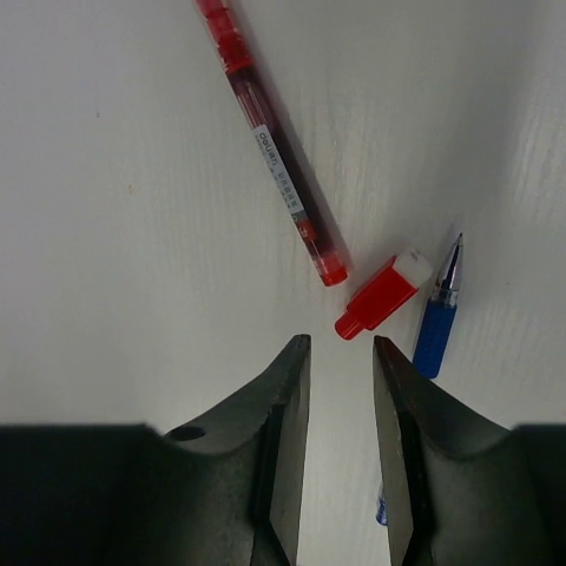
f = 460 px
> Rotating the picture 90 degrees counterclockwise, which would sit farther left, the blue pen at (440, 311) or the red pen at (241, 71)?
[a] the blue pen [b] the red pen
[b] the red pen
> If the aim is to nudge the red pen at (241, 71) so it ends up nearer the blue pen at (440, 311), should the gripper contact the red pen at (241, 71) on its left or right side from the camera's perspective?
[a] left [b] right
[a] left
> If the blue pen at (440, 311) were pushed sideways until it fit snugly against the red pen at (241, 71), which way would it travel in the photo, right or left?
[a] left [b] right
[a] left
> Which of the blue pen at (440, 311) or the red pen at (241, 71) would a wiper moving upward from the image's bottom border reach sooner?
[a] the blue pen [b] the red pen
[a] the blue pen
